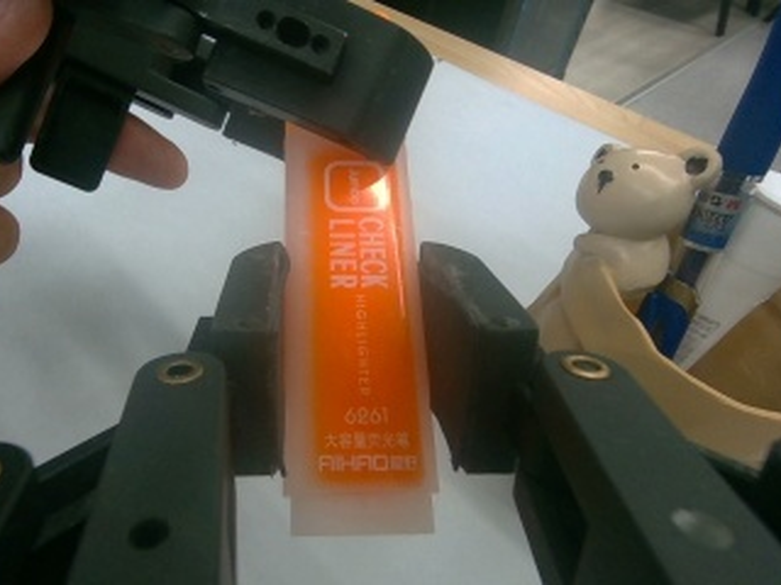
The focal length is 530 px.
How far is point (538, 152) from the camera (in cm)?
33.2
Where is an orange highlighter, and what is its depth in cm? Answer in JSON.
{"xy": [359, 432], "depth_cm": 8.4}
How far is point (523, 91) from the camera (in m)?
0.435
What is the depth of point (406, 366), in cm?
8.7
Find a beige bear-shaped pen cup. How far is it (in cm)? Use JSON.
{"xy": [748, 415], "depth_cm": 11.2}
